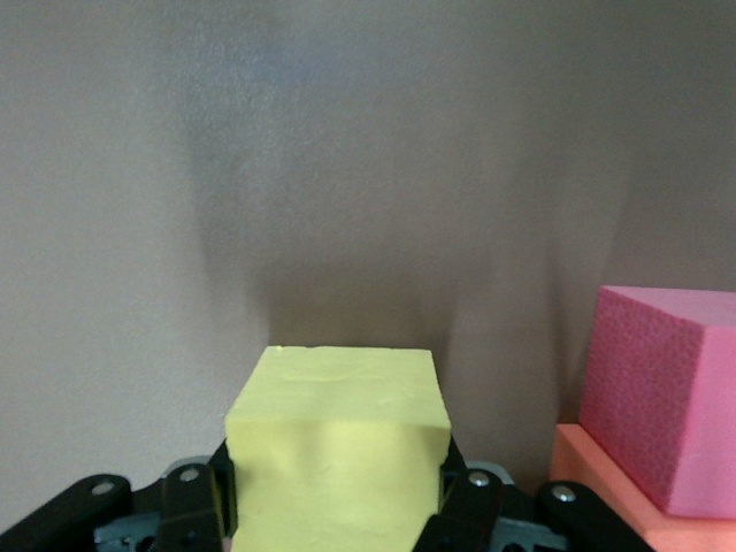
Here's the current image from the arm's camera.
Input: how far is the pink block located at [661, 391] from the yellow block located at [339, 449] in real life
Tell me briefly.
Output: That's roughly 10.2 cm.
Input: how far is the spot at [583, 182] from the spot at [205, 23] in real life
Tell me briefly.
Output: That's roughly 15.0 cm.
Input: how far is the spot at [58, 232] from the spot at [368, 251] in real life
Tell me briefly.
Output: That's roughly 11.5 cm.
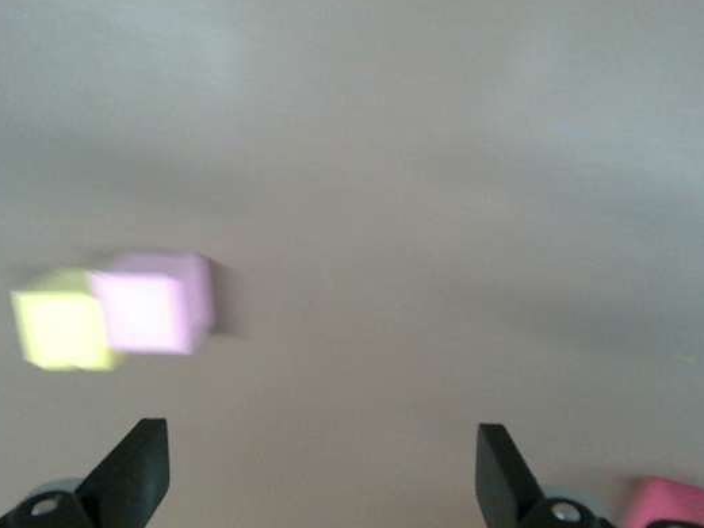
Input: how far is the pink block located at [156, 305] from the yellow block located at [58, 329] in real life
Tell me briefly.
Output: That's roughly 7.9 cm.
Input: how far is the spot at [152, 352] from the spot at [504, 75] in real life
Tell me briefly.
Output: That's roughly 37.3 cm.
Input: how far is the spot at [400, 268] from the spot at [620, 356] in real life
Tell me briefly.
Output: That's roughly 20.7 cm.
